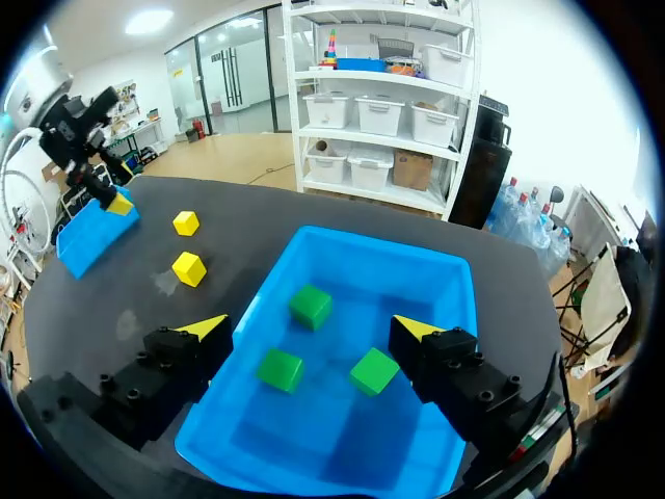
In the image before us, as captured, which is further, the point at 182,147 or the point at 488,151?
the point at 182,147

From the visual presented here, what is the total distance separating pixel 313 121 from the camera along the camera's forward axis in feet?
4.210

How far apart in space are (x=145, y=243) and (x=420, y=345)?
1.436 ft

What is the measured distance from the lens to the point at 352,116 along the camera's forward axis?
1357 mm

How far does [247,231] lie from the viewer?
0.327m

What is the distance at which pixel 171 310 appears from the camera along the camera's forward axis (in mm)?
223

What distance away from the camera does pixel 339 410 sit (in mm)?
147

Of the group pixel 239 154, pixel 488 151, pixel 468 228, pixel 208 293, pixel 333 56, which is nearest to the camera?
pixel 208 293

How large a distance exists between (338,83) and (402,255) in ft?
5.742

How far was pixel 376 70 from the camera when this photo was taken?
3.103ft

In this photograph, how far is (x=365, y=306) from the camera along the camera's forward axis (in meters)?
0.223

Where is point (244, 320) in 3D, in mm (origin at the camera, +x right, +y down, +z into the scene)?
(-54, 56, 146)

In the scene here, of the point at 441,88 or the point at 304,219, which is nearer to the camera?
the point at 304,219

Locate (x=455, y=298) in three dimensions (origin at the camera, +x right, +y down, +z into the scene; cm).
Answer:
(12.4, 5.1, 16.8)

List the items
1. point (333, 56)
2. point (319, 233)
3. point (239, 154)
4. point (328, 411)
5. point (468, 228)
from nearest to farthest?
point (328, 411) < point (319, 233) < point (468, 228) < point (333, 56) < point (239, 154)

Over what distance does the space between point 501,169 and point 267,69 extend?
3.078m

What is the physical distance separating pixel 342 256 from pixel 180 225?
10.78 inches

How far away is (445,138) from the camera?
1031mm

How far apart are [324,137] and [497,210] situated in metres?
1.294

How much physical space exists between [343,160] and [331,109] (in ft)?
1.166

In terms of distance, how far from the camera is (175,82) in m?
2.445

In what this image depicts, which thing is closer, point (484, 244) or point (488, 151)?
point (484, 244)

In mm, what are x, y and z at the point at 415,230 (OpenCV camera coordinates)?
(148, -19, 317)
